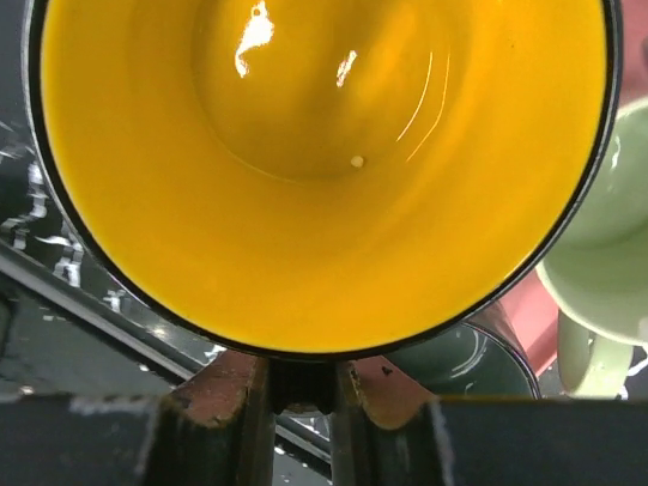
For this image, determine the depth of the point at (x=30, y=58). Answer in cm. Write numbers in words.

seven centimetres

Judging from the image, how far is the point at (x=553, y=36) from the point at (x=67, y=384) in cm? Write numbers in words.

thirty-eight centimetres

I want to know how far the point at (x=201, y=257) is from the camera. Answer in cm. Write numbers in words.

nine centimetres

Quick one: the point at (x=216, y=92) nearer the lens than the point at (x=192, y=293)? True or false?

false

